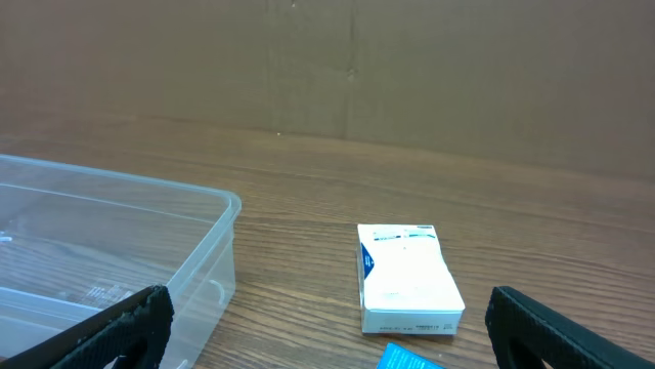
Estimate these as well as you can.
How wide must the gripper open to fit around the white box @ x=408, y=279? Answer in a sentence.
It's about 8.0 centimeters across.
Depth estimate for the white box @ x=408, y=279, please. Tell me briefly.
Approximately 28.6 centimeters.
